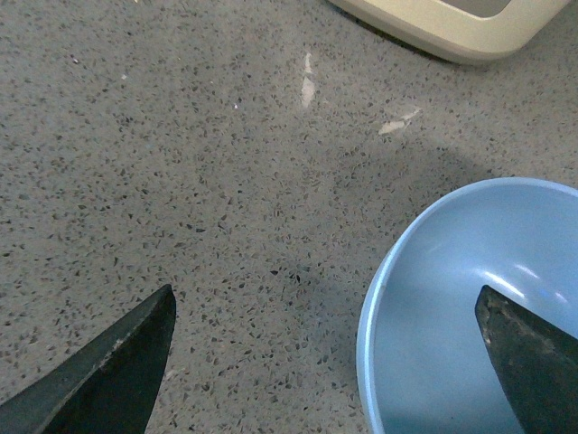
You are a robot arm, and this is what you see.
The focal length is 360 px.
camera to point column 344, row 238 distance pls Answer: 17.6 centimetres
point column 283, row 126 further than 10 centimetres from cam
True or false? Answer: True
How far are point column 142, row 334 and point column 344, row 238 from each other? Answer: 11.4 centimetres
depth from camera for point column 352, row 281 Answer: 17.0 centimetres
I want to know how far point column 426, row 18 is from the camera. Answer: 18.2 centimetres
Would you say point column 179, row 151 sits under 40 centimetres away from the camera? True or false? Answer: True
